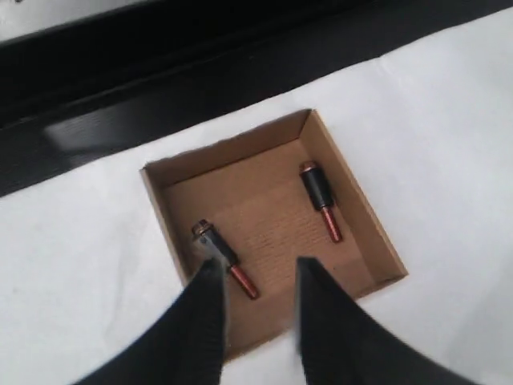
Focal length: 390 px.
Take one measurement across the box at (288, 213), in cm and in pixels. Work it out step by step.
True size ≈ 14.6 cm
Edges: (176, 267), (356, 182)
Size in the image = √((356 − 176)² + (267 − 182)²) = 199 px
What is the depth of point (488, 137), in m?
0.374
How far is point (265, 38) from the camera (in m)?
0.396
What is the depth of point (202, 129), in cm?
35.7
